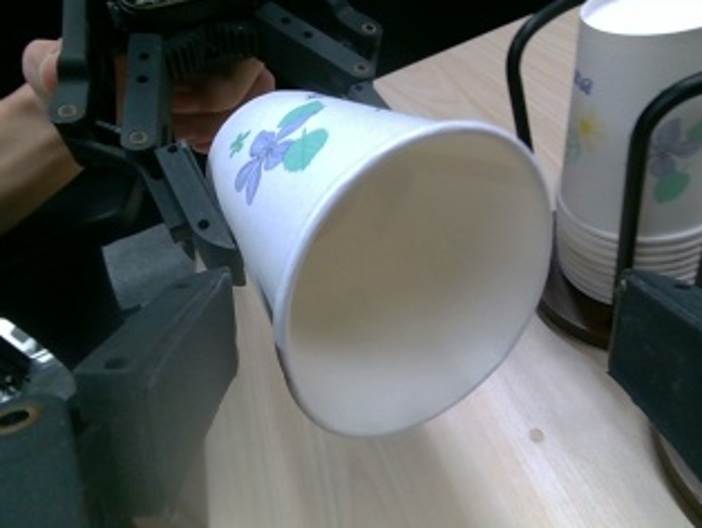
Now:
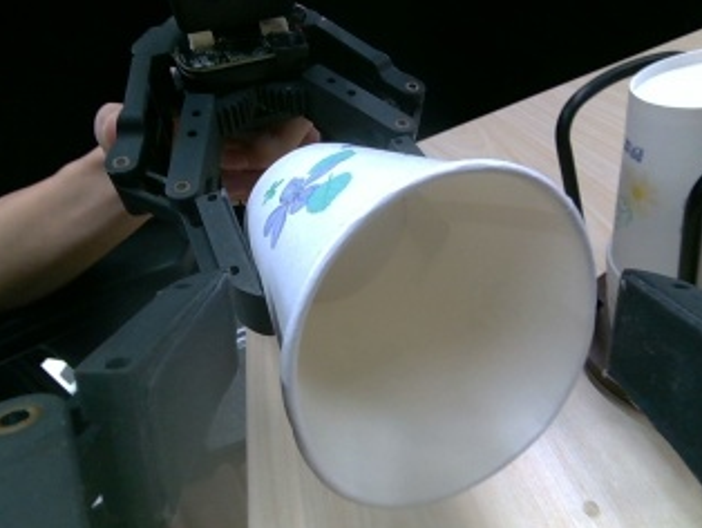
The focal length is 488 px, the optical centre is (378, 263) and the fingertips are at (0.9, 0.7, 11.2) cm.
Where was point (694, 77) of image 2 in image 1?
[645, 3]
